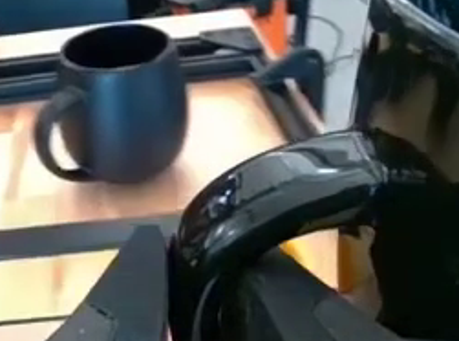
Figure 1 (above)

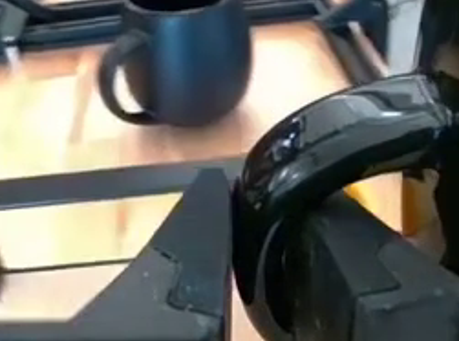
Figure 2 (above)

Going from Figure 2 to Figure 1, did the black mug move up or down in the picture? down
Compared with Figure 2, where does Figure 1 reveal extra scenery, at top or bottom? top
